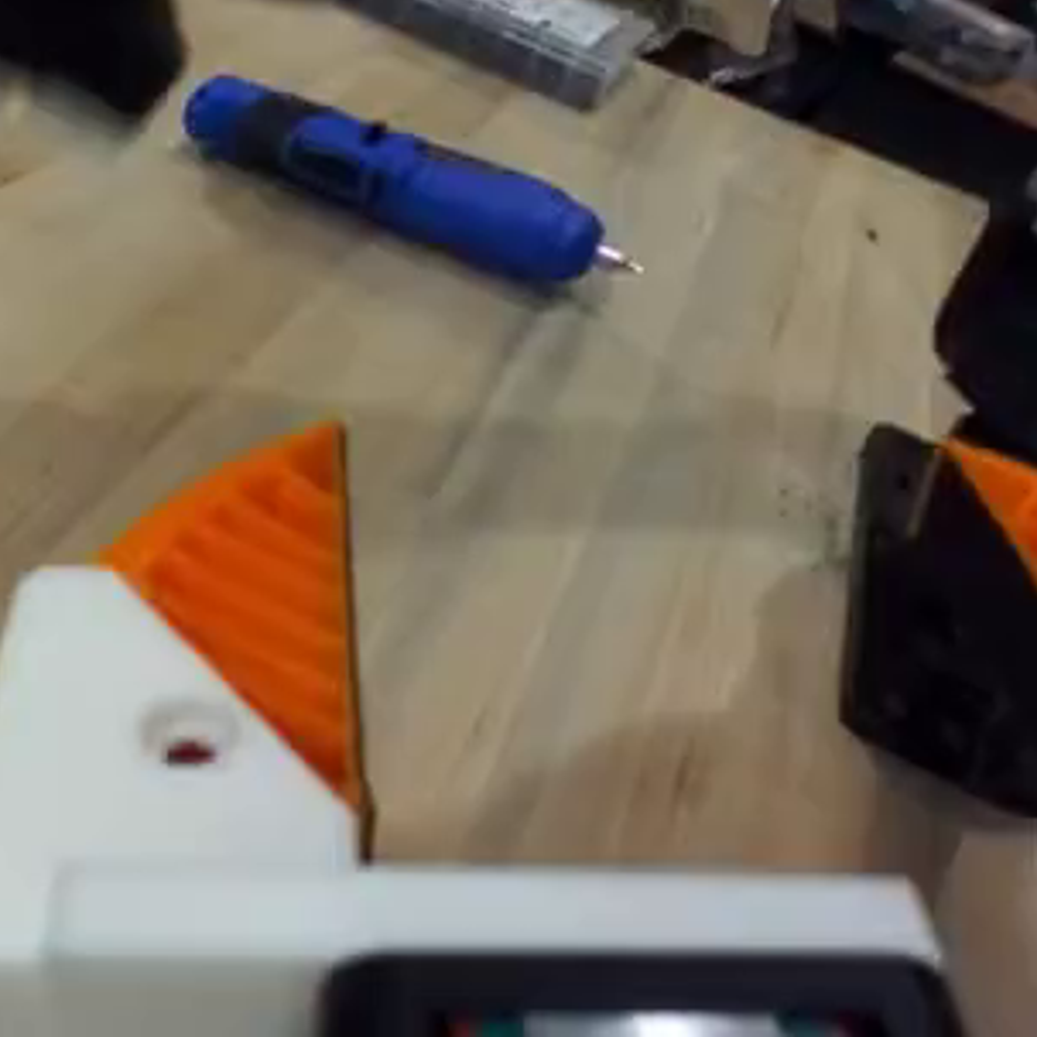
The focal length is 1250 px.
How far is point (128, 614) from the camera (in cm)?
12.3
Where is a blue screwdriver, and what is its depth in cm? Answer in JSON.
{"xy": [439, 196], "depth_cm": 56.9}
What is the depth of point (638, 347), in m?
0.574
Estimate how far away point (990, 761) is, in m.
0.392
